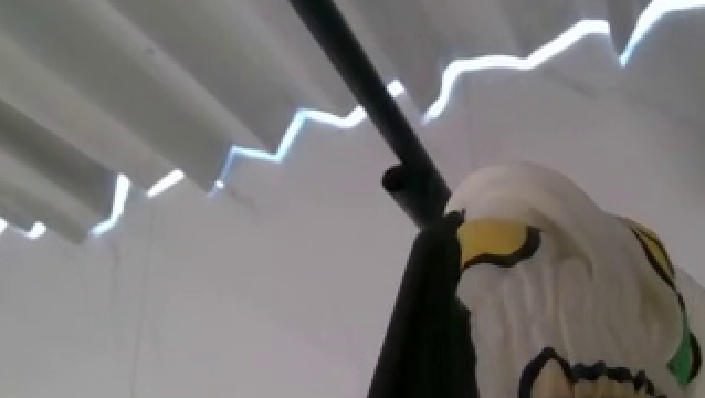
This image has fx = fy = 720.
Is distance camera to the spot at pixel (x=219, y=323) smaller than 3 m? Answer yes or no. yes
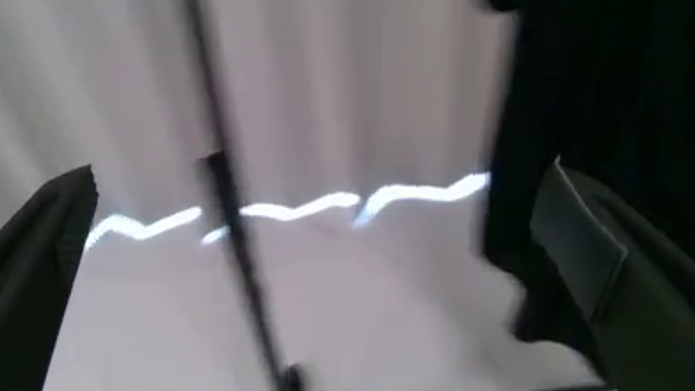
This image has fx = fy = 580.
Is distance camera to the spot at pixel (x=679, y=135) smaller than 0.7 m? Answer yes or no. yes
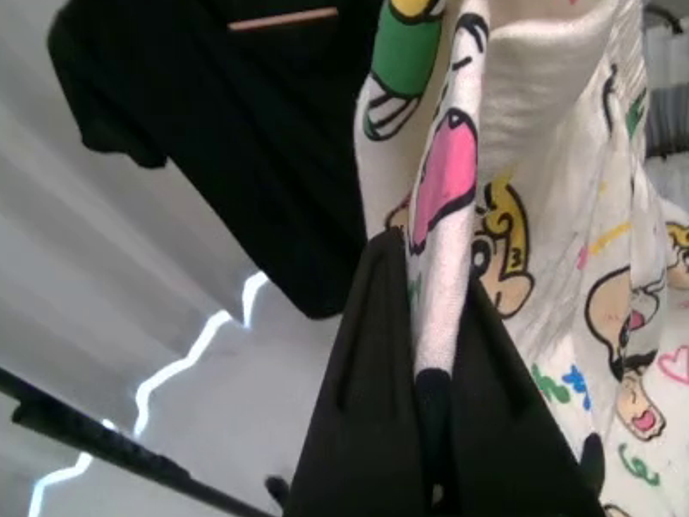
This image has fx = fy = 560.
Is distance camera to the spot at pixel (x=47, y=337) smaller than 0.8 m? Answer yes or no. no
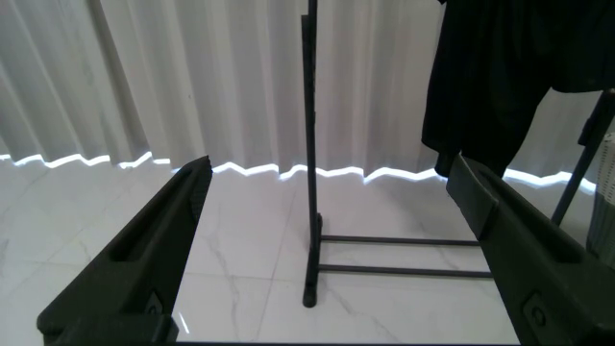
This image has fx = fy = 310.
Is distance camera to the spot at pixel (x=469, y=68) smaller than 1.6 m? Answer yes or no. yes
